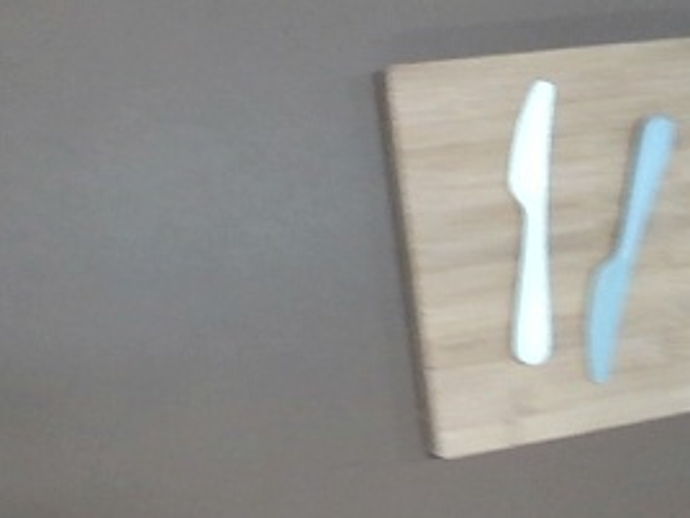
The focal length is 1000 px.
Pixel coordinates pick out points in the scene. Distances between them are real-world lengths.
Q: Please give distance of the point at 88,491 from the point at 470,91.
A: 12.9 inches
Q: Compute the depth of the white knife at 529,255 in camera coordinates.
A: 24.4 inches
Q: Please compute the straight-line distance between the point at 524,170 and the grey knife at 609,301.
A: 3.9 inches
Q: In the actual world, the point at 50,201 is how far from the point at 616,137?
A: 13.9 inches
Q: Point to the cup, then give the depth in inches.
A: not found
